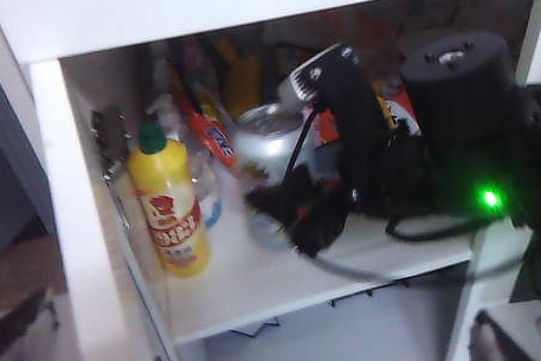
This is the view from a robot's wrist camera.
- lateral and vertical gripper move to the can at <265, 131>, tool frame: 2 cm left; 14 cm down
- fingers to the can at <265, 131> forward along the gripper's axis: 28 cm
